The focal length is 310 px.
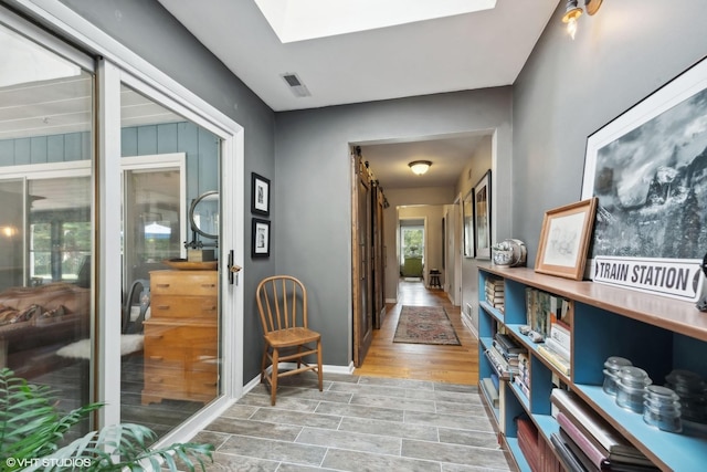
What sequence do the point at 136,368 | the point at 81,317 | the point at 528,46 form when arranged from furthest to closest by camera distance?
the point at 528,46
the point at 136,368
the point at 81,317

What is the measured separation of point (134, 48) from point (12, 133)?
27.7 inches

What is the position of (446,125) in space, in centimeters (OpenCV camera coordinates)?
(82, -96, 267)

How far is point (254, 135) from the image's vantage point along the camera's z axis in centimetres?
264

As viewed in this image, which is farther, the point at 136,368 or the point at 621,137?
the point at 136,368

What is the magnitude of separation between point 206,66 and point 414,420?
9.04ft

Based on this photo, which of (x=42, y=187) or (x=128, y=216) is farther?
(x=128, y=216)

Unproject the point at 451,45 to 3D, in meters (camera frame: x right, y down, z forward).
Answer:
(0.65, -1.25, 2.02)

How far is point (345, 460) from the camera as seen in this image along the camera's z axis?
1.68 m

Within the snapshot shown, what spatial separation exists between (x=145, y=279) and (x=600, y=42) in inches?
98.4

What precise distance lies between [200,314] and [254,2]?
6.44ft

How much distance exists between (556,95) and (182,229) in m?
2.38

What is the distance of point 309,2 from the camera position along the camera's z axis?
1.95m

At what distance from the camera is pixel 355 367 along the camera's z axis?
9.70ft

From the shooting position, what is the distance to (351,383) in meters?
2.65

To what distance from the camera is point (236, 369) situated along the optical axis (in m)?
2.38

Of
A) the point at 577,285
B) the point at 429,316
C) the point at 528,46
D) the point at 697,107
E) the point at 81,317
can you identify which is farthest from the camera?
the point at 429,316

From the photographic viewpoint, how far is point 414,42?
1982 mm

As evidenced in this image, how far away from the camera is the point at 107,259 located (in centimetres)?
140

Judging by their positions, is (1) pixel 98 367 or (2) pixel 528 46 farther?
(2) pixel 528 46

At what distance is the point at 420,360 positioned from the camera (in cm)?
316

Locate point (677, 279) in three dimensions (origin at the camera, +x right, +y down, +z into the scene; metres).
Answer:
(0.89, 0.12, 0.84)

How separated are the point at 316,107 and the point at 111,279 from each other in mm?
2216
